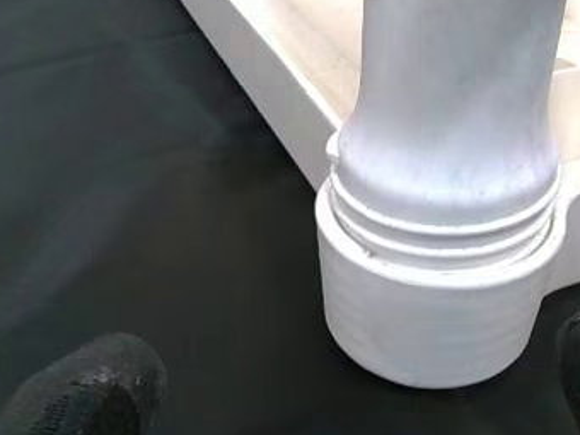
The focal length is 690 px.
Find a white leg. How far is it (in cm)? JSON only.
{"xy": [439, 208], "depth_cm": 15.1}
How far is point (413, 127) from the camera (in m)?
0.146
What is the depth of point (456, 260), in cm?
15.3
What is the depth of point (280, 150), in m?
0.262
